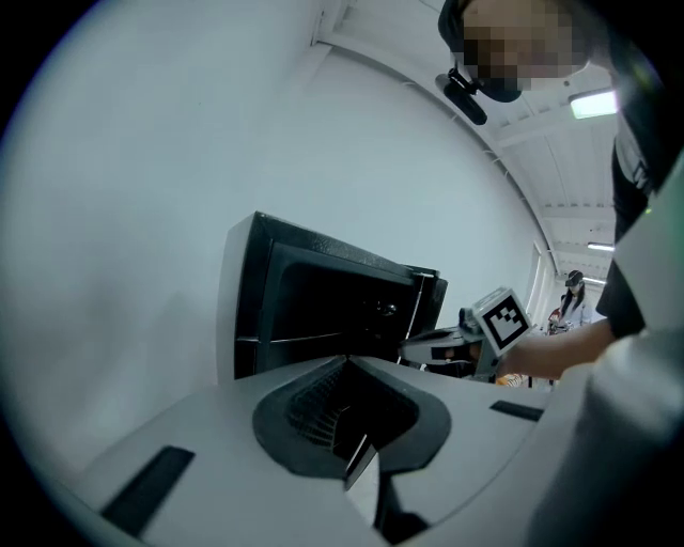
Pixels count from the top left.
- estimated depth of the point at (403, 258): 112.5 cm
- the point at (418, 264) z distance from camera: 117.0 cm
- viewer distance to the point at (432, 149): 108.3 cm
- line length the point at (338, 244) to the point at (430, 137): 166.1 cm
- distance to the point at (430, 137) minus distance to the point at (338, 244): 86.9 cm
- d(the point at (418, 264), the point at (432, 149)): 103.5 cm
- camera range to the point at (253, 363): 14.5 cm
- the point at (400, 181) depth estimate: 104.0 cm
